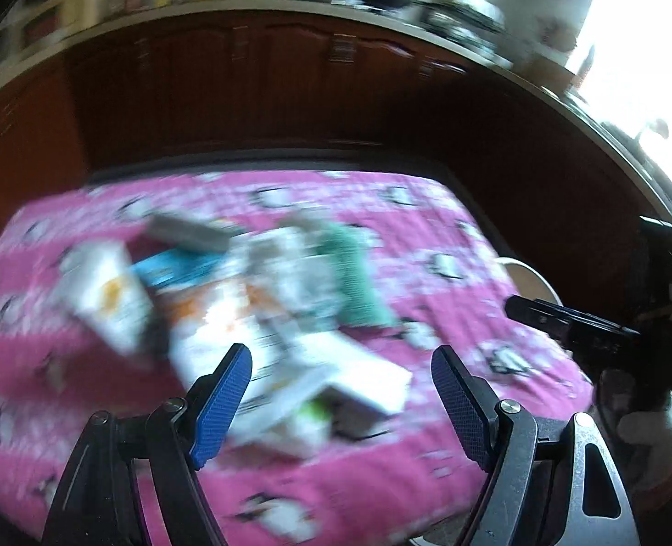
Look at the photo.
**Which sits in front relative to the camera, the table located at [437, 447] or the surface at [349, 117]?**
the table located at [437, 447]

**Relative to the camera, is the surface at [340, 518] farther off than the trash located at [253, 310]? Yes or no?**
no

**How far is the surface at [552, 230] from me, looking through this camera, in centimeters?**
96.7 centimeters

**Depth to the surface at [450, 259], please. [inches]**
14.0 inches

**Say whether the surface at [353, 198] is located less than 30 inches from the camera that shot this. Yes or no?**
yes

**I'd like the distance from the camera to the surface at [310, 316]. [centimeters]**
22.3 centimeters

